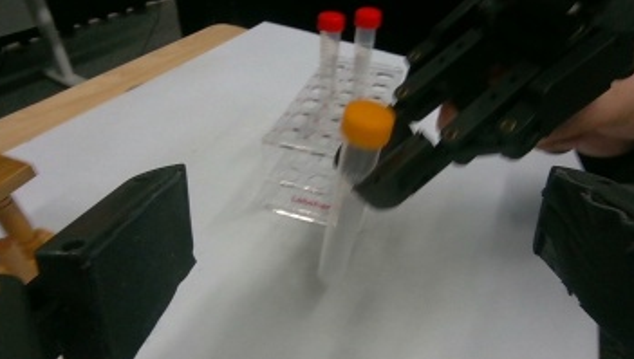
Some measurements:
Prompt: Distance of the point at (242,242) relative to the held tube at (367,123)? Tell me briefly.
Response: ~180 mm

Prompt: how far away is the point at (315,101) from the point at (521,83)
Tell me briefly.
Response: Estimated: 197 mm.

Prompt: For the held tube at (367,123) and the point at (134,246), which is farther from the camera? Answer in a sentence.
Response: The held tube at (367,123) is the more distant one.

